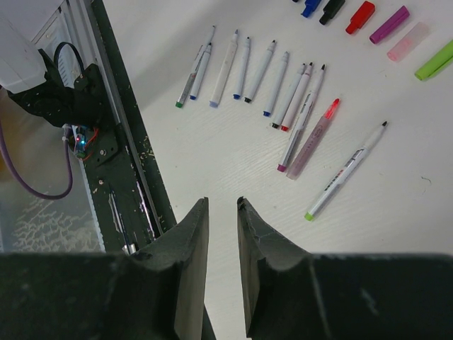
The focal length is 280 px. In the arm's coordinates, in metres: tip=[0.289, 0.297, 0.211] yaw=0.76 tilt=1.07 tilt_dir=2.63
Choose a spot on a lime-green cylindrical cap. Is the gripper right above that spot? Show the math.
Lime-green cylindrical cap: pixel (439, 61)
Where the gripper would land: (304, 201)
Gap right in the image ~ 0.137 m
Gap up in the image ~ 0.134 m
Image right, in the arm's axes = (cos(yaw), sin(yaw)) = (cos(0.76), sin(0.76)) = (0.725, 0.689)
Image up, in the arm's axes = (-sin(yaw), cos(yaw)) = (-0.689, 0.725)
Move = gap right * image right + gap up * image up = 0.137 * (0.725, 0.689) + 0.134 * (-0.689, 0.725) = (0.007, 0.192) m
Target = tip + move = (0.289, 0.297) + (0.007, 0.192) = (0.296, 0.489) m
Length of the move = sqrt(0.007**2 + 0.192**2) = 0.192 m
Lined up (within 0.02 m)? 0.192 >= 0.02, so no
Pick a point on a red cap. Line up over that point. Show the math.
Red cap: pixel (364, 13)
Where the gripper would land: (304, 201)
Gap right in the image ~ 0.075 m
Gap up in the image ~ 0.203 m
Image right, in the arm's axes = (cos(yaw), sin(yaw)) = (cos(0.76), sin(0.76)) = (0.725, 0.689)
Image up, in the arm's axes = (-sin(yaw), cos(yaw)) = (-0.689, 0.725)
Move = gap right * image right + gap up * image up = 0.075 * (0.725, 0.689) + 0.203 * (-0.689, 0.725) = (-0.085, 0.199) m
Target = tip + move = (0.289, 0.297) + (-0.085, 0.199) = (0.204, 0.496) m
Length of the move = sqrt((-0.085)**2 + 0.199**2) = 0.216 m
Lined up before moving (within 0.02 m)? 0.216 >= 0.02, so no
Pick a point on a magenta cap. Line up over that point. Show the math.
Magenta cap: pixel (398, 18)
Where the gripper would land: (304, 201)
Gap right in the image ~ 0.106 m
Gap up in the image ~ 0.189 m
Image right, in the arm's axes = (cos(yaw), sin(yaw)) = (cos(0.76), sin(0.76)) = (0.725, 0.689)
Image up, in the arm's axes = (-sin(yaw), cos(yaw)) = (-0.689, 0.725)
Move = gap right * image right + gap up * image up = 0.106 * (0.725, 0.689) + 0.189 * (-0.689, 0.725) = (-0.053, 0.210) m
Target = tip + move = (0.289, 0.297) + (-0.053, 0.210) = (0.236, 0.507) m
Length of the move = sqrt((-0.053)**2 + 0.210**2) = 0.217 m
Lined up before moving (within 0.02 m)? 0.217 >= 0.02, so no
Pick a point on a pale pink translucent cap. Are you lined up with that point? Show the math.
Pale pink translucent cap: pixel (415, 35)
Where the gripper would land: (304, 201)
Gap right in the image ~ 0.120 m
Gap up in the image ~ 0.169 m
Image right, in the arm's axes = (cos(yaw), sin(yaw)) = (cos(0.76), sin(0.76)) = (0.725, 0.689)
Image up, in the arm's axes = (-sin(yaw), cos(yaw)) = (-0.689, 0.725)
Move = gap right * image right + gap up * image up = 0.120 * (0.725, 0.689) + 0.169 * (-0.689, 0.725) = (-0.029, 0.205) m
Target = tip + move = (0.289, 0.297) + (-0.029, 0.205) = (0.260, 0.502) m
Length of the move = sqrt((-0.029)**2 + 0.205**2) = 0.207 m
Lined up (within 0.02 m)? 0.207 >= 0.02, so no
